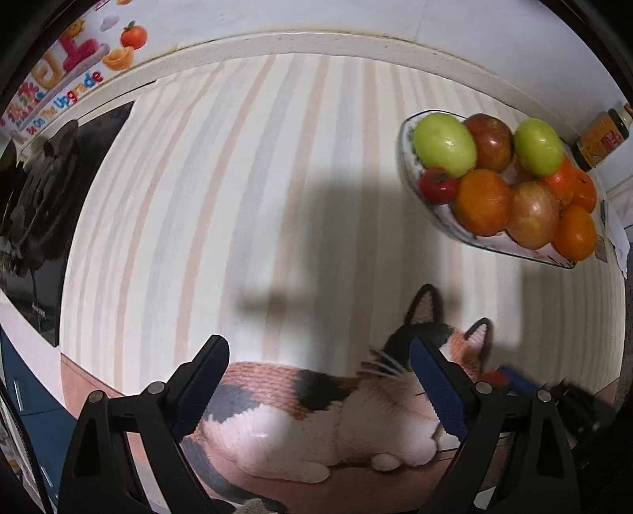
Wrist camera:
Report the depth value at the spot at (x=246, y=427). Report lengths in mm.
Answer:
159 mm.
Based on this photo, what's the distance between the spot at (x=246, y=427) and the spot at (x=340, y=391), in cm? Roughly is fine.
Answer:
8 cm.
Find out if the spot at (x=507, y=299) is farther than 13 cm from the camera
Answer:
Yes.
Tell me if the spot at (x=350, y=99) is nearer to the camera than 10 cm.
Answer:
No.
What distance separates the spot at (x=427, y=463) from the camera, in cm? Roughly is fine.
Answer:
15 cm.
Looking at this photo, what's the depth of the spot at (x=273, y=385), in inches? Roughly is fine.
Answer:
7 in.
